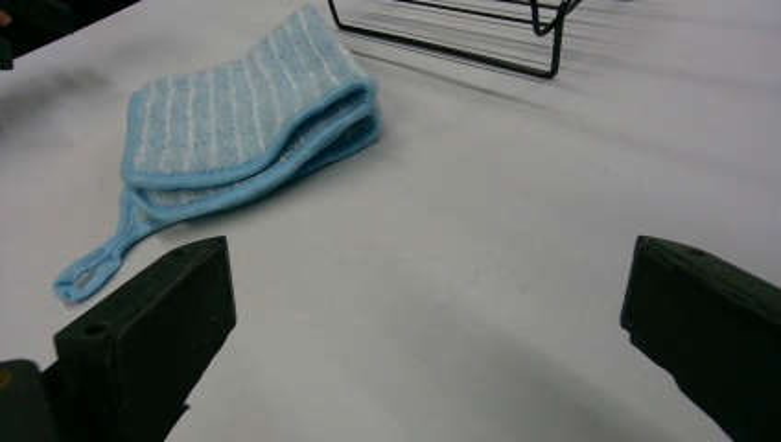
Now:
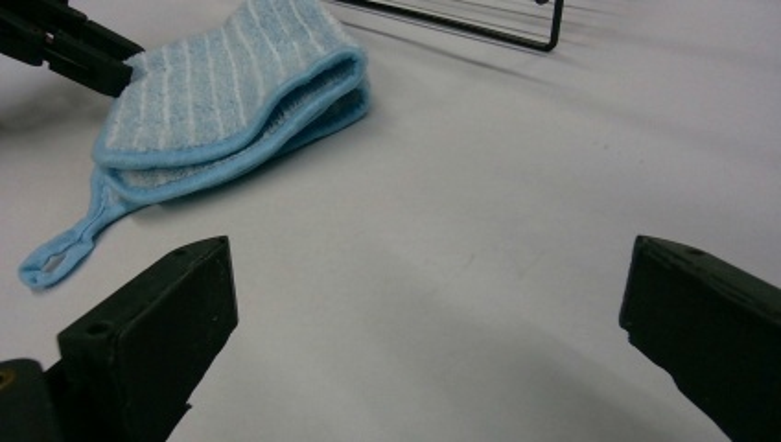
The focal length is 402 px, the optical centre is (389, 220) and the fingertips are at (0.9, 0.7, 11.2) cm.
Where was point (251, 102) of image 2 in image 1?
[269, 128]
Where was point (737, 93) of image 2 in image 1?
[732, 117]
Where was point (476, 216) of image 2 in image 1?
[481, 235]
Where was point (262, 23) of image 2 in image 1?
[281, 55]
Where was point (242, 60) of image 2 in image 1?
[261, 89]
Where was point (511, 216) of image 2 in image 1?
[514, 235]
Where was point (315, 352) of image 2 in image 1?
[328, 364]
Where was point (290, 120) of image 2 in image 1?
[304, 145]
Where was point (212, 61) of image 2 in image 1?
[234, 90]
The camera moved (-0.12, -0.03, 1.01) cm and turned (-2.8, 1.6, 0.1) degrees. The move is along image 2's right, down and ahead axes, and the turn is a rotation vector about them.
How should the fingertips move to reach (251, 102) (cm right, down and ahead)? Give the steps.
Same point in image 1: (269, 128)
Lens distortion: small
With the camera's turn undone = (269, 128) rotated by (2.8, -1.6, -0.1) degrees = (255, 106)
Shift in x = 255 − 251 = 4 px, too small to triangulate
Depth ≈ 20.5 cm
Right of the camera = (x − centre x) × depth ÷ focal length = (251 − 389) × 20.5 ÷ 402 = -7.0 cm
Down from the camera = (y − centre y) × depth ÷ focal length = (102 − 220) × 20.5 ÷ 402 = -6.0 cm
From the fingertips = (right, down, depth) − fingertips = (-7.0, -6.0, 20.5) − (0.9, 0.7, 11.2) = (-7.9, -6.7, 9.3) cm
Between the fingers? no
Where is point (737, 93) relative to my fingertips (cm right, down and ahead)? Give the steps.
Same point in image 1: (732, 117)
Lens distortion: small
With the camera's turn undone = (732, 117) rotated by (2.8, -1.6, -0.1) degrees = (717, 98)
Shift in x = 717 − 737 = -20 px
Pixels from centre = 717 − 389 = 328 px
Depth = (focal length × move right − pixels from centre × move ahead) ÷ shift = (402 × (-0.12) − 328 × 1.01) ÷ (-20) = (-48.24 − 331.28) ÷ (-20) = -379.52 ÷ (-20) = 19.0 cm
Right of the camera ≈ 16.6 cm
Down from the camera ≈ -6.1 cm
From the fingertips = (right, down, depth) − fingertips = (16.6, -6.1, 19.0) − (0.9, 0.7, 11.2) = (15.7, -6.8, 7.8) cm
Between the fingers? no
